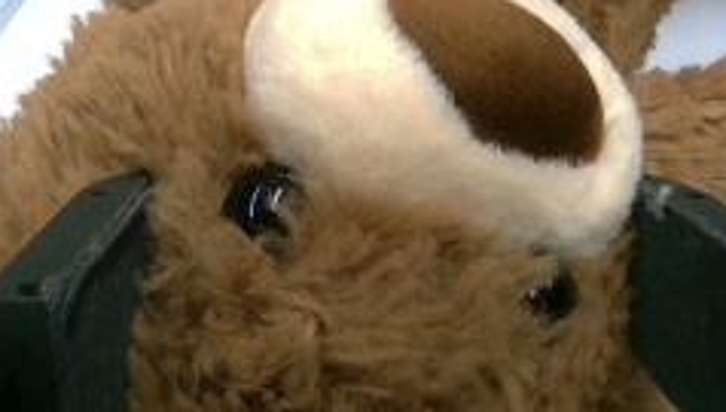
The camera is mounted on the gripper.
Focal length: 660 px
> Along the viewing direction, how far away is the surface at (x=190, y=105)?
9 cm
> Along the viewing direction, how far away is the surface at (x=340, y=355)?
8 cm
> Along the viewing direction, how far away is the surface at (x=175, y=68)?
10 cm
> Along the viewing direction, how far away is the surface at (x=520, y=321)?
9 cm
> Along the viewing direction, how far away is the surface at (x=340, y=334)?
8 cm
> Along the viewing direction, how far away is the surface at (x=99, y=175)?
9 cm
